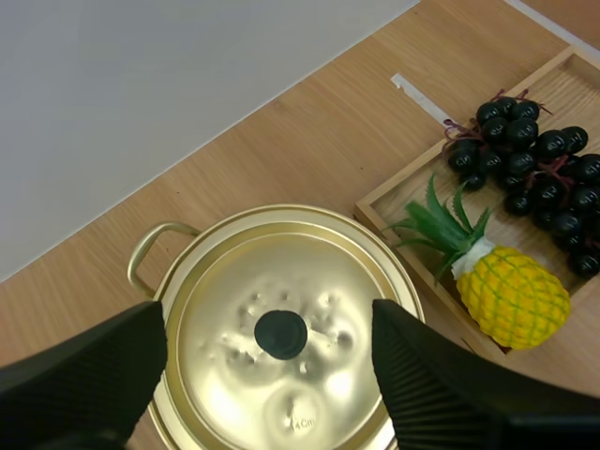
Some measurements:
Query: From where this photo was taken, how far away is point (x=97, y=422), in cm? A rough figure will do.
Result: 8 cm.
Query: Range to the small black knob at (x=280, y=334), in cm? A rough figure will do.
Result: 19 cm.
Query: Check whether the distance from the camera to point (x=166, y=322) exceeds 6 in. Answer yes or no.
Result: Yes.
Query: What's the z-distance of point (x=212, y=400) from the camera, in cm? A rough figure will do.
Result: 21 cm.
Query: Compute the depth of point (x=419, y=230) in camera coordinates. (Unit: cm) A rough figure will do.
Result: 25 cm.
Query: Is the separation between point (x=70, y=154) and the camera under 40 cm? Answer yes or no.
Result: Yes.
